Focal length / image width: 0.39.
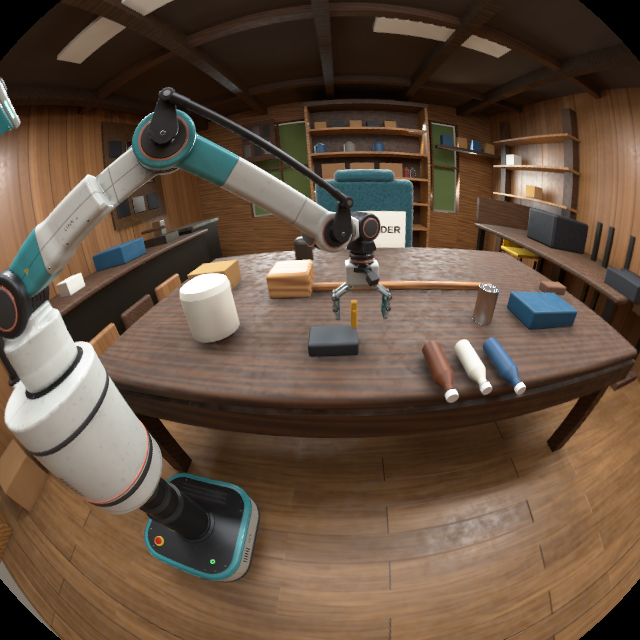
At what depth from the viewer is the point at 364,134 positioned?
315.9 centimetres

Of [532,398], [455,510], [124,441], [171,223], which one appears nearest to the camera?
[124,441]

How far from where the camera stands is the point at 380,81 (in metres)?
2.188

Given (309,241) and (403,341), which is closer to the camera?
(309,241)

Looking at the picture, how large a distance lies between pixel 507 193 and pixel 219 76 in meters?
4.651

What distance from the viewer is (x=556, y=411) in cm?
108.4

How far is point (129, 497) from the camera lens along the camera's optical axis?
340mm

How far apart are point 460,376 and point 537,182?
13.354ft

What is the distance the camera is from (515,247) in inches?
112.15

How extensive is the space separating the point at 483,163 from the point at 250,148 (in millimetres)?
4351

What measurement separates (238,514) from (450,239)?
515.1 cm

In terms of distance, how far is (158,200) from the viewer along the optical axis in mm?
2923

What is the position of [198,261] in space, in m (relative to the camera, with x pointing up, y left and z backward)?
(0.751, 1.560, -2.864)

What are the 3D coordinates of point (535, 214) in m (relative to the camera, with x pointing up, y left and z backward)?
(1.094, -2.235, -1.715)

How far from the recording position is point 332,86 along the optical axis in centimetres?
233.9

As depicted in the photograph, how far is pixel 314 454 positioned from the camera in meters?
1.191

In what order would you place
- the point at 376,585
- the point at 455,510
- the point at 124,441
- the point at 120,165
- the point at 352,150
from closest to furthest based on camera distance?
the point at 120,165 → the point at 124,441 → the point at 376,585 → the point at 455,510 → the point at 352,150

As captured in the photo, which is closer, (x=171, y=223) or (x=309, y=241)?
(x=309, y=241)

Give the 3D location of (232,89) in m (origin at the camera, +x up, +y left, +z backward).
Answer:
(2.939, 1.115, -2.045)

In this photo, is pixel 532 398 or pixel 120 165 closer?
pixel 120 165

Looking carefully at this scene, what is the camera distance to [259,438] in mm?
1293

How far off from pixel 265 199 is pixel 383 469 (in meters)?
1.254

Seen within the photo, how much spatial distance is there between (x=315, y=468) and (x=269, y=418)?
74.2cm
